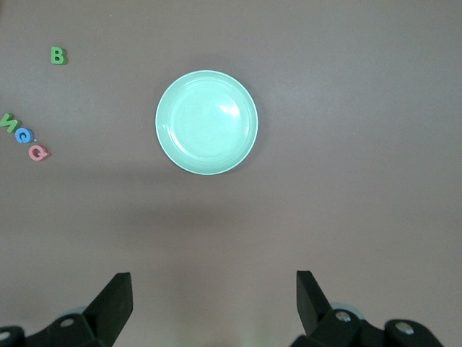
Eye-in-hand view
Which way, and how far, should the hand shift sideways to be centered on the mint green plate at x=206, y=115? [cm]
3.8 cm to the left, more or less.
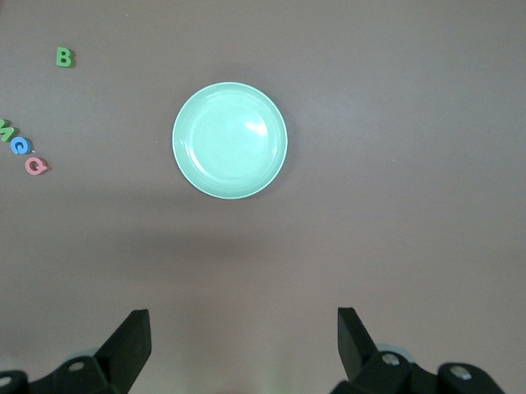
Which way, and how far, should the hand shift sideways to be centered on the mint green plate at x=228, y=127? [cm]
4.9 cm to the left, more or less.
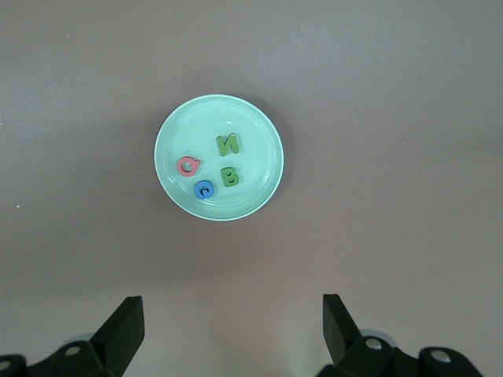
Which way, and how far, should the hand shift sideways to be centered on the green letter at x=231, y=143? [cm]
2.0 cm to the left, more or less.
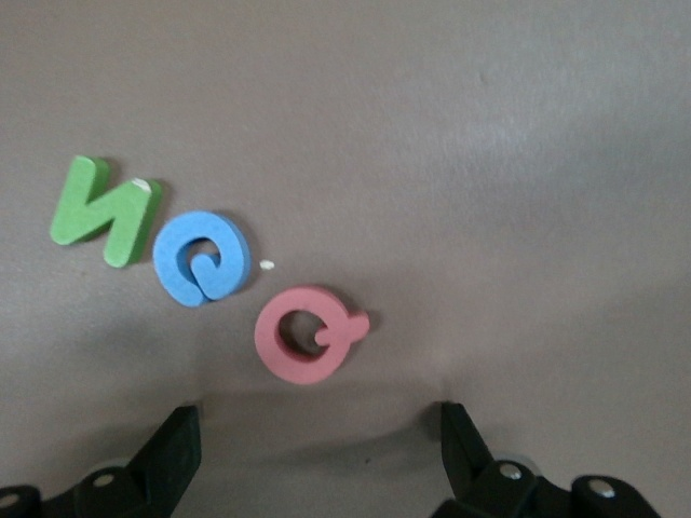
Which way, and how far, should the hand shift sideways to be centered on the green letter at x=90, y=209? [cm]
7.7 cm to the left, more or less.
